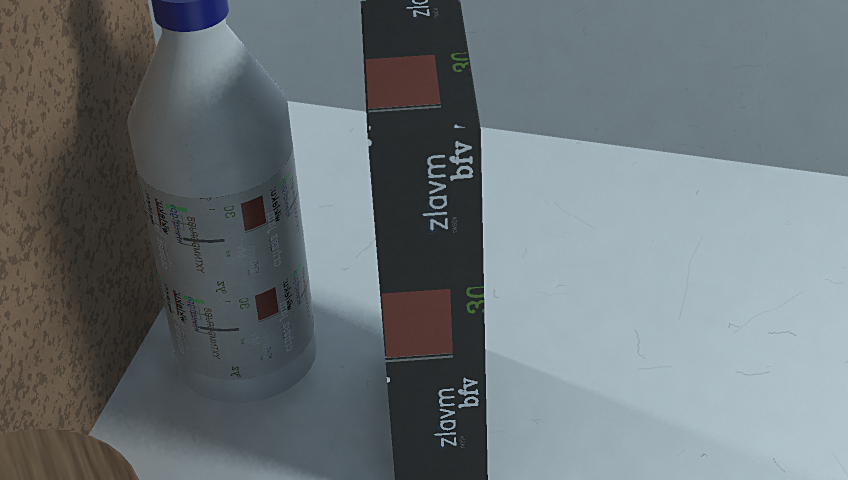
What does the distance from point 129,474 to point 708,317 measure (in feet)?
1.093

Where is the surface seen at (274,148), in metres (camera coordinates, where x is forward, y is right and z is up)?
(0.597, -0.062, 0.038)

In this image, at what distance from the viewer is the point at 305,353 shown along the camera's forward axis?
0.674 metres

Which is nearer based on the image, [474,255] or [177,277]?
[474,255]

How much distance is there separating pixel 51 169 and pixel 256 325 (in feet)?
0.378

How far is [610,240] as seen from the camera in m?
0.750

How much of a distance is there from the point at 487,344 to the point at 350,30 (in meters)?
0.453

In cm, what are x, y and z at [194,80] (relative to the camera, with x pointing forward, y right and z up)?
(57.4, -9.2, 6.4)

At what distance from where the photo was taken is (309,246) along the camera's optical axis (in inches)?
29.78

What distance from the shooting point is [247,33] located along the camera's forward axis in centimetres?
111.5

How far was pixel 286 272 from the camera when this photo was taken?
636 mm

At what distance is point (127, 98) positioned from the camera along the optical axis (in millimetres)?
653

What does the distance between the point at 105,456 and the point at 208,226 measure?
150 mm

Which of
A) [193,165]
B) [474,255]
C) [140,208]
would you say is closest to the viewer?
[474,255]

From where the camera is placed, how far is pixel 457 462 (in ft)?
1.986

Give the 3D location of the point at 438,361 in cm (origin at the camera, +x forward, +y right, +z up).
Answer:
(56.8, 0.6, -4.8)

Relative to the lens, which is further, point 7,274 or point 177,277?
point 177,277

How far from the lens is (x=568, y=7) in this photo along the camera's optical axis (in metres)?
1.017

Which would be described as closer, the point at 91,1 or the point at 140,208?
the point at 91,1

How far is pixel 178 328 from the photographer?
65.3 cm

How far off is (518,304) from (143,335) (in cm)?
18.6

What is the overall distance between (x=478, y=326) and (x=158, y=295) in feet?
0.724

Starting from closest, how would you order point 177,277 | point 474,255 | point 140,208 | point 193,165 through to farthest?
1. point 474,255
2. point 193,165
3. point 177,277
4. point 140,208
